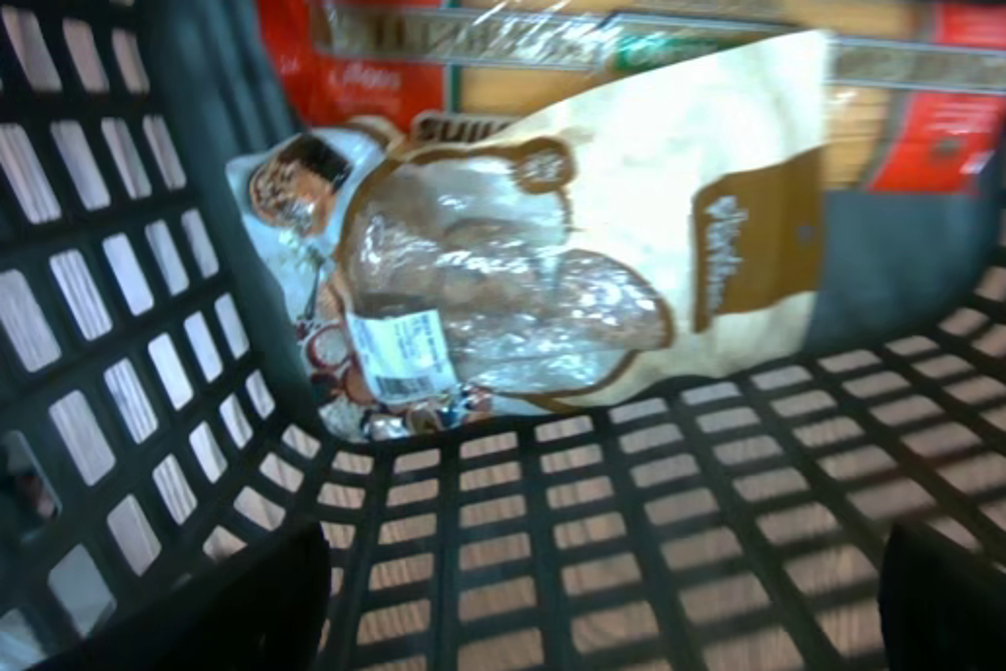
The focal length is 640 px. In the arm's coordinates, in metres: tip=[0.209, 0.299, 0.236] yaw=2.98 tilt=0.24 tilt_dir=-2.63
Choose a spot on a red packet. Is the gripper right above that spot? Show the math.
Red packet: at (349, 22)
Going straight down, the gripper lands at: (514, 286)
Offset right in the image ~ -0.054 m
Offset up in the image ~ 0.096 m
Image right, in the arm's axes = (cos(yaw), sin(yaw)) = (cos(2.98), sin(2.98)) = (-0.987, 0.161)
Image up, in the arm's axes = (-sin(yaw), cos(yaw)) = (-0.161, -0.987)
Move = offset right * image right + offset up * image up = -0.054 * (-0.987, 0.161) + 0.096 * (-0.161, -0.987) = (0.038, -0.103) m
New position = tip + move = (0.209, 0.299) + (0.038, -0.103) = (0.247, 0.196) m
Length of the move = sqrt(0.038**2 + (-0.103)**2) = 0.110 m
Lined up (within 0.02 m)? 0.110 >= 0.02, so no
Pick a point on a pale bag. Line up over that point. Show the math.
Pale bag: at (613, 233)
Going straight down, the gripper lands at: (514, 286)
Offset right in the image ~ 0.039 m
Offset up in the image ~ 0.022 m
Image right, in the arm's axes = (cos(yaw), sin(yaw)) = (cos(2.98), sin(2.98)) = (-0.987, 0.161)
Image up, in the arm's axes = (-sin(yaw), cos(yaw)) = (-0.161, -0.987)
Move = offset right * image right + offset up * image up = 0.039 * (-0.987, 0.161) + 0.022 * (-0.161, -0.987) = (-0.042, -0.015) m
New position = tip + move = (0.209, 0.299) + (-0.042, -0.015) = (0.167, 0.284) m
Length of the move = sqrt((-0.042)**2 + (-0.015)**2) = 0.045 m
Already lined up (within 0.02 m)? 0.045 >= 0.02, so no
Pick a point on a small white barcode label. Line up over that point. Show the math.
Small white barcode label: at (402, 348)
Going straight down, the gripper lands at: (514, 286)
Offset right in the image ~ -0.046 m
Offset up in the image ~ -0.026 m
Image right, in the arm's axes = (cos(yaw), sin(yaw)) = (cos(2.98), sin(2.98)) = (-0.987, 0.161)
Image up, in the arm's axes = (-sin(yaw), cos(yaw)) = (-0.161, -0.987)
Move = offset right * image right + offset up * image up = -0.046 * (-0.987, 0.161) + (-0.026) * (-0.161, -0.987) = (0.050, 0.018) m
New position = tip + move = (0.209, 0.299) + (0.050, 0.018) = (0.259, 0.317) m
Length of the move = sqrt(0.050**2 + 0.018**2) = 0.053 m
Already lined up (within 0.02 m)? 0.053 >= 0.02, so no
